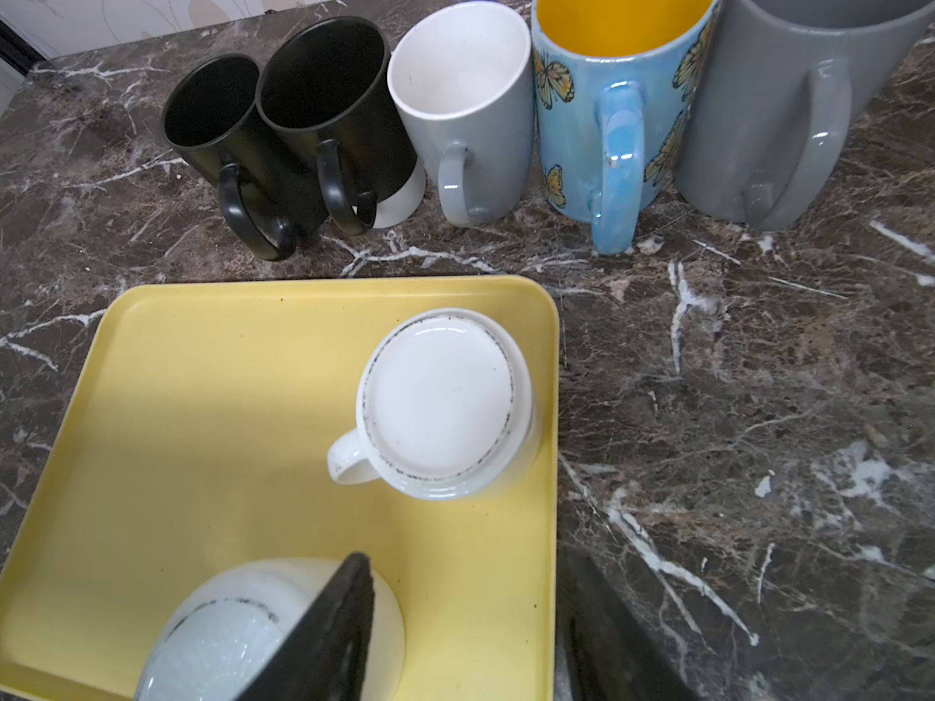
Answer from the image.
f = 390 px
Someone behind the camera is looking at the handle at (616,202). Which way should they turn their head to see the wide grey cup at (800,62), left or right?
Right

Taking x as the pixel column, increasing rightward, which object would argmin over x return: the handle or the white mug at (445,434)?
The white mug

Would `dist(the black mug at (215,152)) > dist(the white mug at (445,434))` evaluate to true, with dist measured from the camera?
Yes

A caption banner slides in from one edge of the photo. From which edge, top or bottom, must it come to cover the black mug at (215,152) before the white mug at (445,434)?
Top

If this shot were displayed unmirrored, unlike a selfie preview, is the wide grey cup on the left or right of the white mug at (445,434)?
Right

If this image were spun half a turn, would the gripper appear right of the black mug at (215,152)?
No

